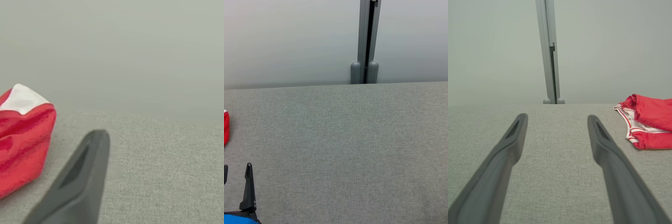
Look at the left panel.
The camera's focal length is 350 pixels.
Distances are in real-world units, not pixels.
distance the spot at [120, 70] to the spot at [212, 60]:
8 in
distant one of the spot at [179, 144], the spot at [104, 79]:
the spot at [104, 79]
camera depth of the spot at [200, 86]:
29 in
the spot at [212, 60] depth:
27 in
